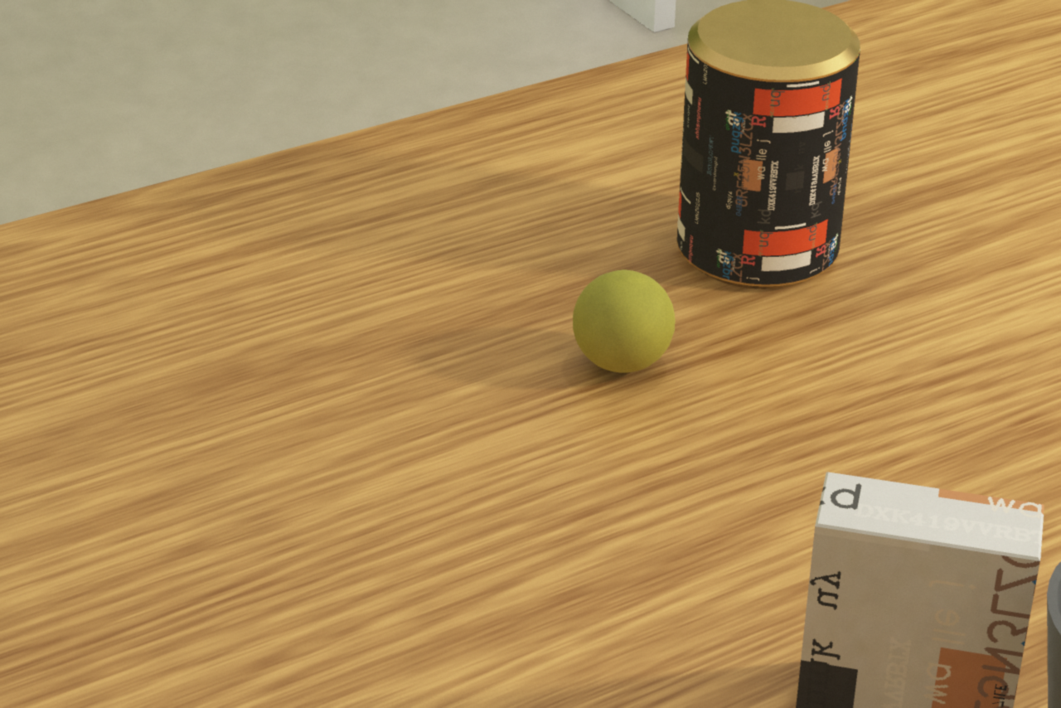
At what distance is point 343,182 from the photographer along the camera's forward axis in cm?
103.4

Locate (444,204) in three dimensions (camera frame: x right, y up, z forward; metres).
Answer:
(-0.041, 0.071, 1.018)

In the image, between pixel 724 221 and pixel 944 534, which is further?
pixel 724 221

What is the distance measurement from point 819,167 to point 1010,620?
0.29m

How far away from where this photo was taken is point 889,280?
966 millimetres

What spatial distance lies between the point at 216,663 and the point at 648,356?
232 mm

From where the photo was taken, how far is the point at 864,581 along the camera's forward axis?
0.70 m

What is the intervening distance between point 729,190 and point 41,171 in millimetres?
1794

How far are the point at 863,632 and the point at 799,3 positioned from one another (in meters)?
0.34

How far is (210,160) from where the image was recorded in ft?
8.57

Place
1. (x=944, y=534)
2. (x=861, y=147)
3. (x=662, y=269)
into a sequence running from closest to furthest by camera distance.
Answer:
(x=944, y=534), (x=662, y=269), (x=861, y=147)

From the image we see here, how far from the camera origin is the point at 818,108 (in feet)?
2.98

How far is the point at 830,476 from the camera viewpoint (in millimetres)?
709

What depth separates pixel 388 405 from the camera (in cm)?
88.4

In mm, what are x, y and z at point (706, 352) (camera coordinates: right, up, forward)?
(75, 1, 918)

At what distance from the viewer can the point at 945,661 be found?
2.318ft

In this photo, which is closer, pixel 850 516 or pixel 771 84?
pixel 850 516
